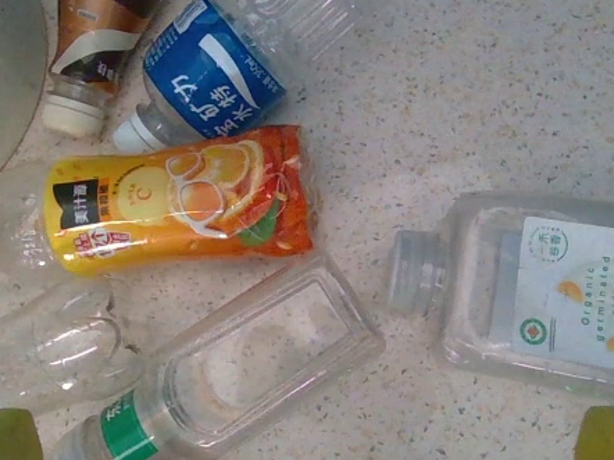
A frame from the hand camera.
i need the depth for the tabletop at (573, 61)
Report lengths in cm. 30.4
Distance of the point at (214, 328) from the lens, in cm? 23.9
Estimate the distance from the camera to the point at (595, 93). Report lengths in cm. 30.0
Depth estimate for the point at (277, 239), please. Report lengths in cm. 25.1
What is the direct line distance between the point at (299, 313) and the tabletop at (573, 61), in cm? 21.1
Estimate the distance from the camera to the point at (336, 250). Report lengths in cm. 29.8
